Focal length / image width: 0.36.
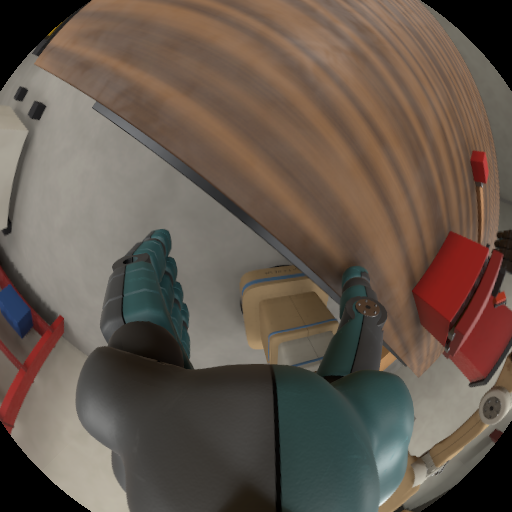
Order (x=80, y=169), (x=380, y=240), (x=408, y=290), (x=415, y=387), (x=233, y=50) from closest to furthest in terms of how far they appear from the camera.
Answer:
1. (x=233, y=50)
2. (x=380, y=240)
3. (x=408, y=290)
4. (x=80, y=169)
5. (x=415, y=387)

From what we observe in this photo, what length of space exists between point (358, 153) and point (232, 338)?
4.537 feet

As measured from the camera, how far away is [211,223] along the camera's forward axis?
93.9 cm

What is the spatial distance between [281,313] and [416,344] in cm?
59.3

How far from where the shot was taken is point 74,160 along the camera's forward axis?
0.614 metres

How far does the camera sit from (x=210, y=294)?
1.103 m

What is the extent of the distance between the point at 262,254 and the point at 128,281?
0.993m

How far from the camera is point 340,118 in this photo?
0.375 feet

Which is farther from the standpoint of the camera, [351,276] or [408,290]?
[408,290]

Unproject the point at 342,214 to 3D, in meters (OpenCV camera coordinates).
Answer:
(0.077, -0.037, 0.149)

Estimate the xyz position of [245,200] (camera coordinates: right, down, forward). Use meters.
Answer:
(-0.008, -0.041, 0.133)

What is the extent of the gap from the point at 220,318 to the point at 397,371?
4266mm

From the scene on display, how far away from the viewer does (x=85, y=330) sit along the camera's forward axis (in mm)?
1071

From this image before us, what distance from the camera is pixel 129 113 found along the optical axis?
8.8cm

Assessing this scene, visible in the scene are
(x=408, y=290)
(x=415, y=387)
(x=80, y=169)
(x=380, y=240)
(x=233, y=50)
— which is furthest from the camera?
(x=415, y=387)

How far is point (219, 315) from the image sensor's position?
3.862 feet

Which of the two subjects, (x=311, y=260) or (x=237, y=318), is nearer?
(x=311, y=260)

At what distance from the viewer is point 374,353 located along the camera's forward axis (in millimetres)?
72

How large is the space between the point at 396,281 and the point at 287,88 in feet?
0.842

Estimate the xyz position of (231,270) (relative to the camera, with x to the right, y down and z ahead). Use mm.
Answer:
(-143, 85, 1062)

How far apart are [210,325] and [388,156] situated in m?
1.303

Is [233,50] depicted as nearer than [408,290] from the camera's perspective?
Yes

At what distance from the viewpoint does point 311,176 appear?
13.2 cm
